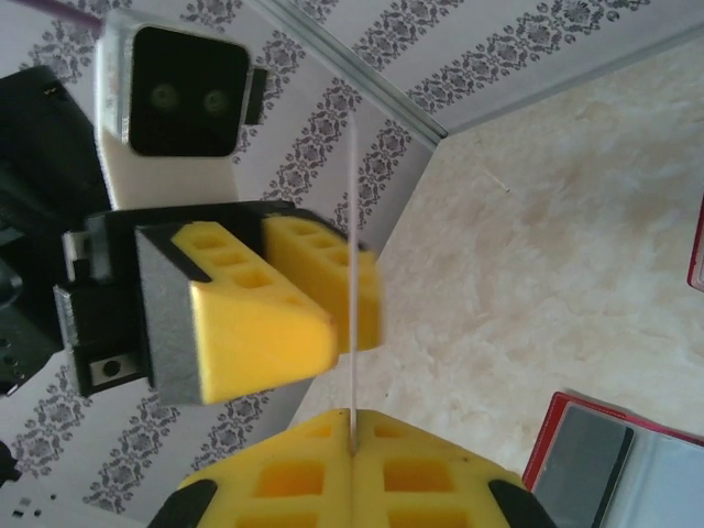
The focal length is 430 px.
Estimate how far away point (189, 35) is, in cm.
14.1
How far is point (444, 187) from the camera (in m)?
0.740
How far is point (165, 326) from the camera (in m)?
0.126
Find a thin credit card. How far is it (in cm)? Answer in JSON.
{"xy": [578, 481], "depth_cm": 30.4}
